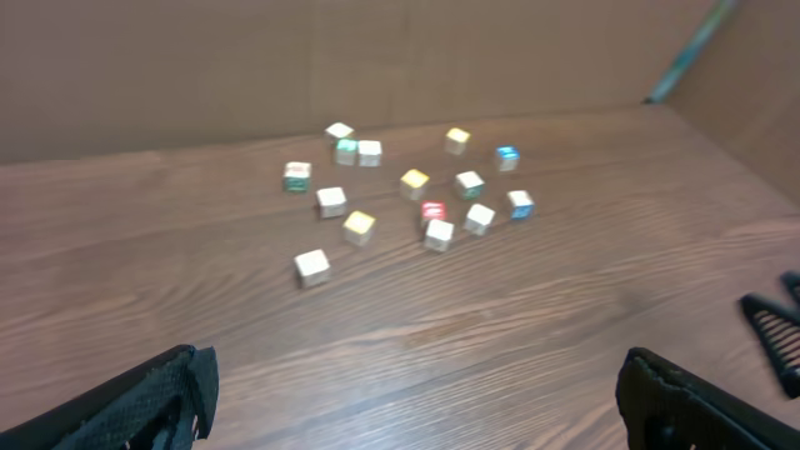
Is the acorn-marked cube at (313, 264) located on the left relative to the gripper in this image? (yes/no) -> Yes.
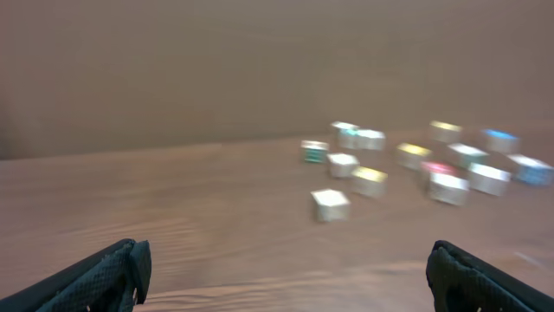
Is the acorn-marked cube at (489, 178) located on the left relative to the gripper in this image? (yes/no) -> No.
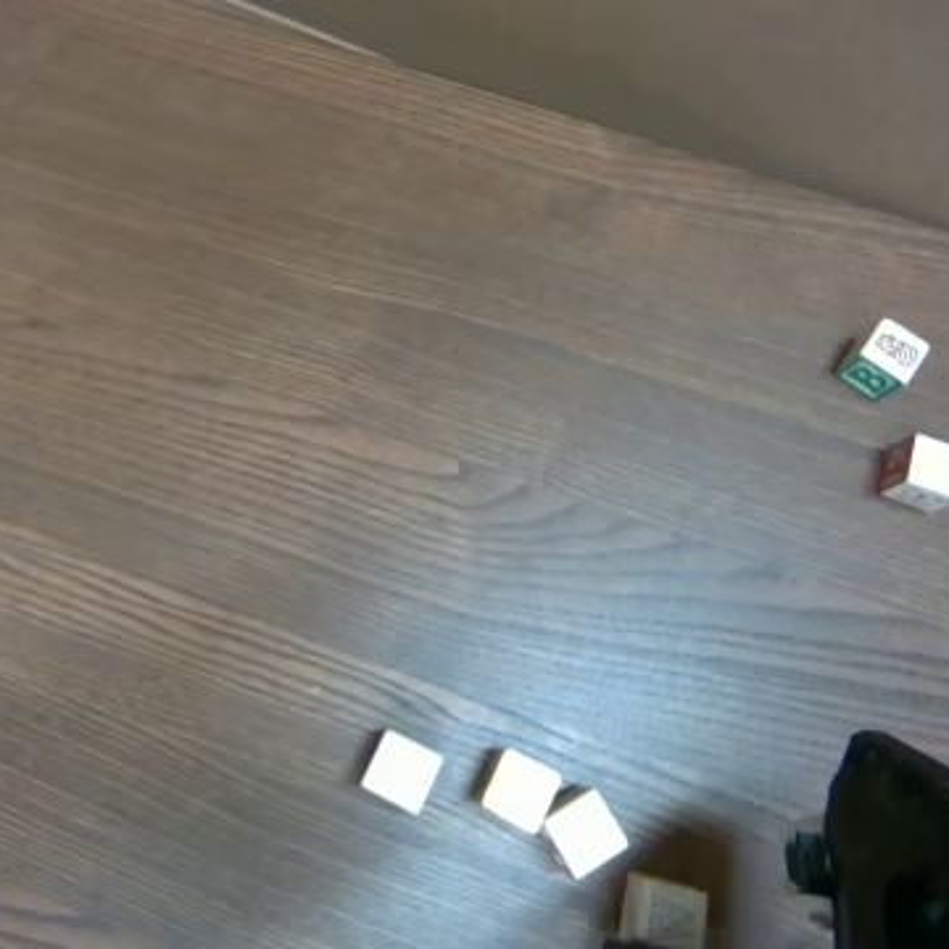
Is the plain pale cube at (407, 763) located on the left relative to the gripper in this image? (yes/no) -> No.
